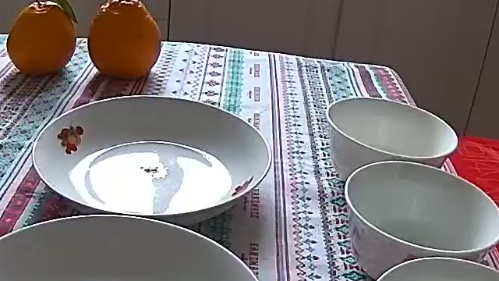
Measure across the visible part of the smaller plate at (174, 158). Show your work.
True size ≈ 18.2 cm
Edges: (35, 142), (266, 173)
Size in pixels = √((266 - 35)² + (173 - 142)²) = 233 px
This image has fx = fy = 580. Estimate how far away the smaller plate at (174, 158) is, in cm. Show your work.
Distance = focal length · true size / size in pixels = 580 · 18.2 / 233 = 45.3 cm
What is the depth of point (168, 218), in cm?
36.8
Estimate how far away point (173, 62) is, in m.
0.674
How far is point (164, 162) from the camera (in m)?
0.475
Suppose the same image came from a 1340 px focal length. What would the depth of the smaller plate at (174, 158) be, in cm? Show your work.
Distance = focal length · true size / size in pixels = 1340 · 18.2 / 233 = 104.7 cm
